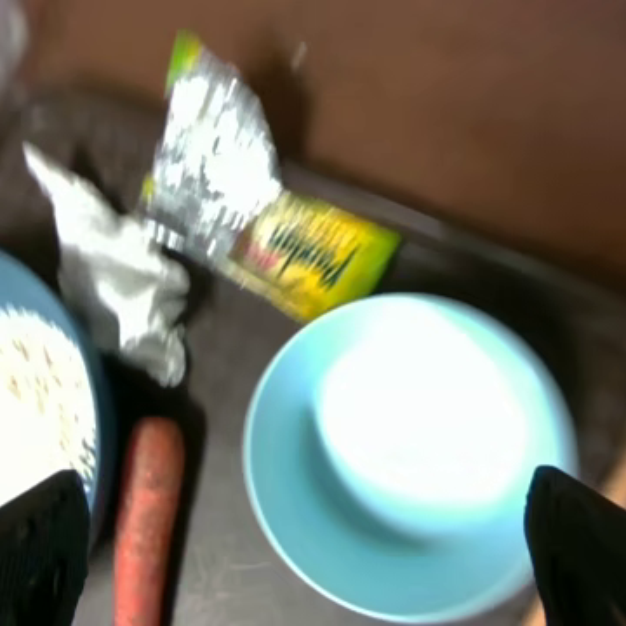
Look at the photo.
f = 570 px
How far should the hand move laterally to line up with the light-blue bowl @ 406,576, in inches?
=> right: 1.7 inches
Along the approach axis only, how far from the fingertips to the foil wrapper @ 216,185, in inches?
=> 8.1 inches
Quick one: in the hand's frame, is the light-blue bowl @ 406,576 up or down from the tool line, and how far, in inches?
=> down: 4.3 inches
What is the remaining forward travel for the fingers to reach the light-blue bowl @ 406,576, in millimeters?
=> 82 millimeters
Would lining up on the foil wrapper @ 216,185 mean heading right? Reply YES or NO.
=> NO
